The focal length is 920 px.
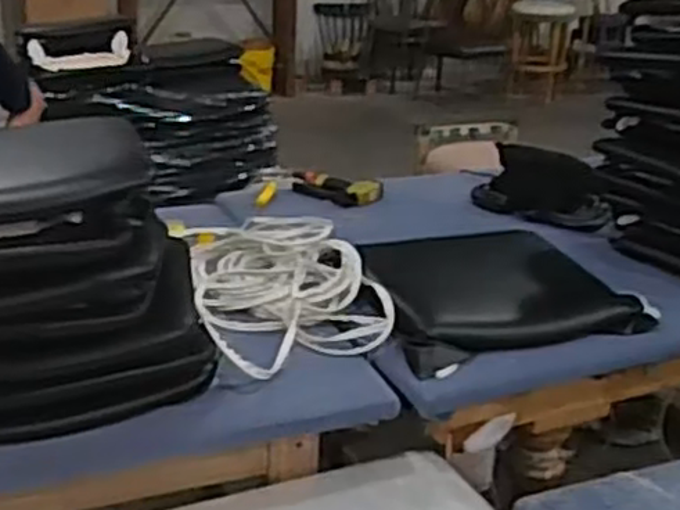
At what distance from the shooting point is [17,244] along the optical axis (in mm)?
1213

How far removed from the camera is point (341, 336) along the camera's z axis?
1.62m

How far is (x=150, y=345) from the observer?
1.32 metres

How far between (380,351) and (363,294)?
0.15 meters

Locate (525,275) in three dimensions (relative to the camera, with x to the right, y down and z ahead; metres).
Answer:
(0.370, 0.040, 1.859)

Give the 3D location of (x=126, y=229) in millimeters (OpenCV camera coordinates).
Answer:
(-295, -35, 1265)

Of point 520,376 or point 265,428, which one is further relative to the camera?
point 520,376

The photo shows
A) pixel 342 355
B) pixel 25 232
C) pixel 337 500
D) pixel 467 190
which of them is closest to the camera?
pixel 25 232

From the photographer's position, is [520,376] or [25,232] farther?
[520,376]

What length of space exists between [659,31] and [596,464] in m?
1.35

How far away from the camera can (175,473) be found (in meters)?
1.41

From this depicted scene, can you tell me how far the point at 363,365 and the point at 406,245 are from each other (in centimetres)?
45.3

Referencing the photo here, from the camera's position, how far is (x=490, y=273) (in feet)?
6.08

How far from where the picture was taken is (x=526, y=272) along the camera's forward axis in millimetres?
1872

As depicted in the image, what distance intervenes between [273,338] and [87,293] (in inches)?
17.10

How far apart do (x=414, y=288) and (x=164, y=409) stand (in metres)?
0.57

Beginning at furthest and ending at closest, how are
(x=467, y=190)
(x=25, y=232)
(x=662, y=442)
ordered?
(x=662, y=442)
(x=467, y=190)
(x=25, y=232)

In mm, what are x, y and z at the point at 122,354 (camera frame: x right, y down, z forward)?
(-310, 141, 1304)

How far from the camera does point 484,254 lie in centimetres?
195.7

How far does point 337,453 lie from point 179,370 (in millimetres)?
1100

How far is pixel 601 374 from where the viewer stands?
163.3cm

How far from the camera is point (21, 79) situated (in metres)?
2.22

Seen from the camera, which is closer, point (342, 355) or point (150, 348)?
point (150, 348)
